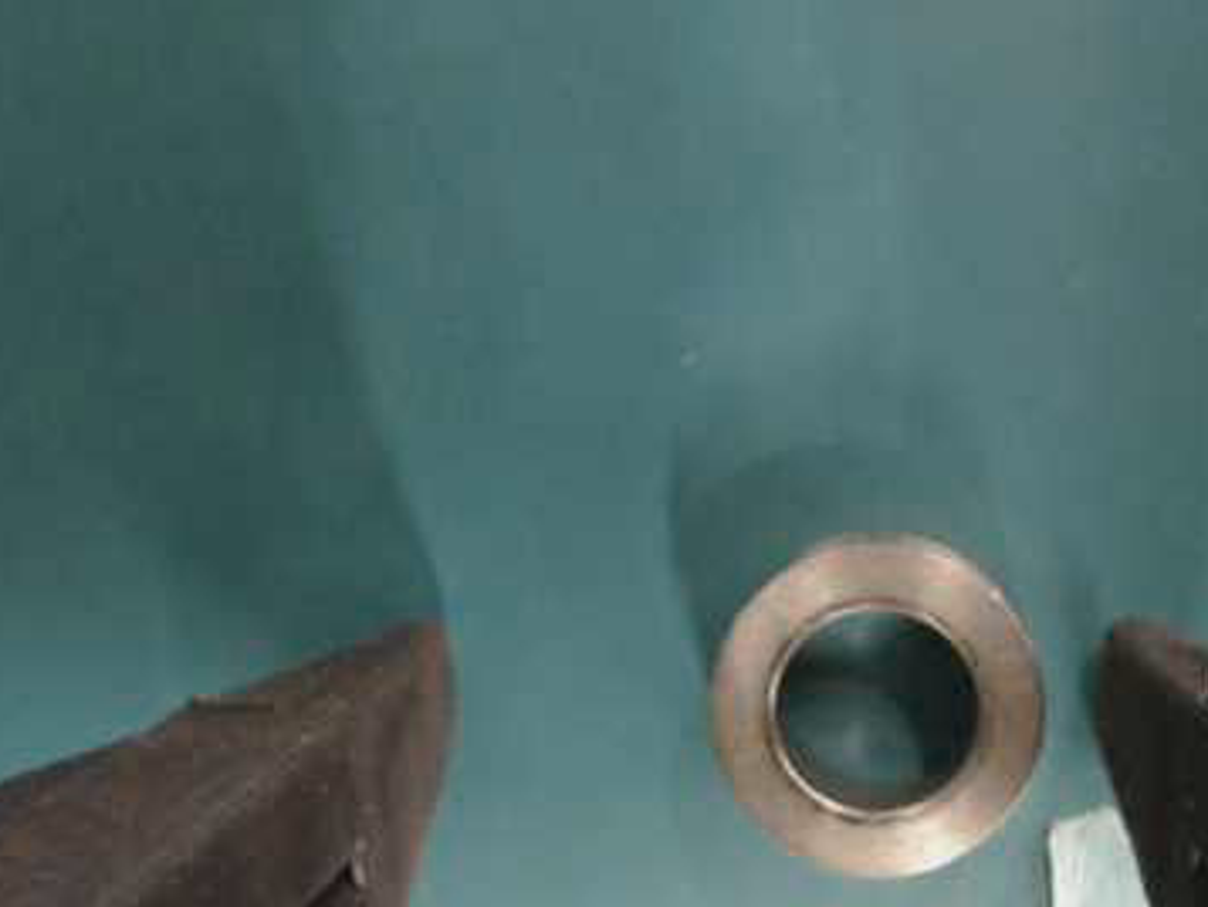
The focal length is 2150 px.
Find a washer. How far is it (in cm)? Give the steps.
Position in the image: (878, 698)
Opposite edges: (763, 589), (998, 824)
Apparent size = sqrt((998 - 763)^2 + (824 - 589)^2) = 332 px
Actual size: about 2.5 cm
Depth = focal length * actual size / apparent size = 2150 * 2.5 / 332 = 16.2 cm
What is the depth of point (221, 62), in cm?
16.2
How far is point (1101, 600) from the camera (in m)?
0.17
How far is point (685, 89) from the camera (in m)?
0.16
